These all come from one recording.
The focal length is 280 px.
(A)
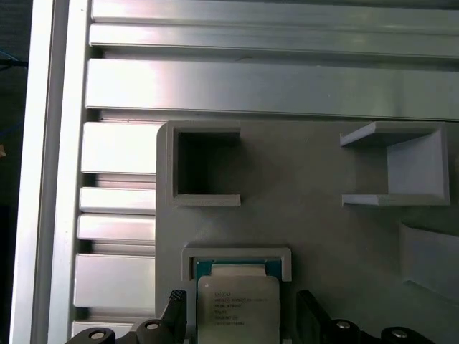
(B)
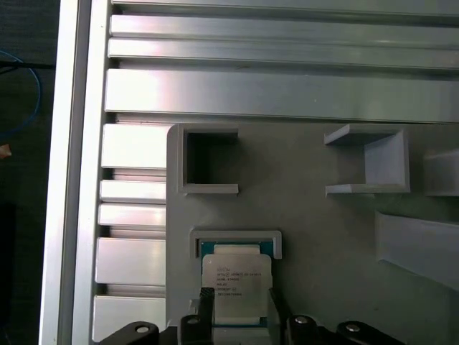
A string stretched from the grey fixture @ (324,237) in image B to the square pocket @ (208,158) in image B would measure 9 cm.
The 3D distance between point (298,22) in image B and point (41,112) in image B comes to 115 cm.
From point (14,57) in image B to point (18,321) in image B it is 97 cm.
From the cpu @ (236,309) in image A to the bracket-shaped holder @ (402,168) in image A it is 12 cm.
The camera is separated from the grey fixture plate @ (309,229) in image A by 16 cm.
